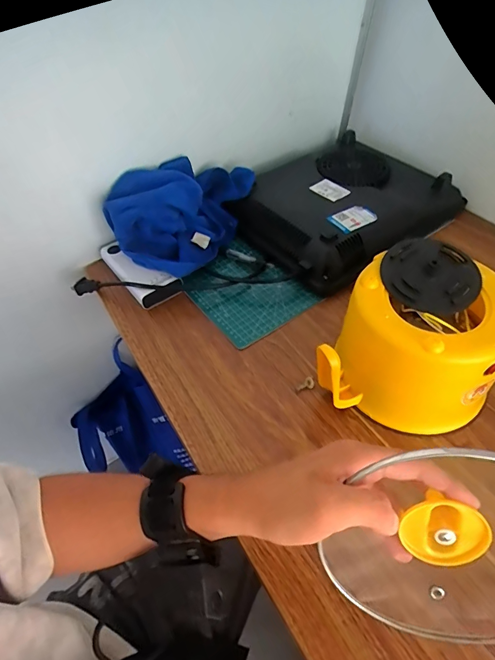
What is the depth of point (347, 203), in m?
0.61
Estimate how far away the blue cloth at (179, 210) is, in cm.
60.0
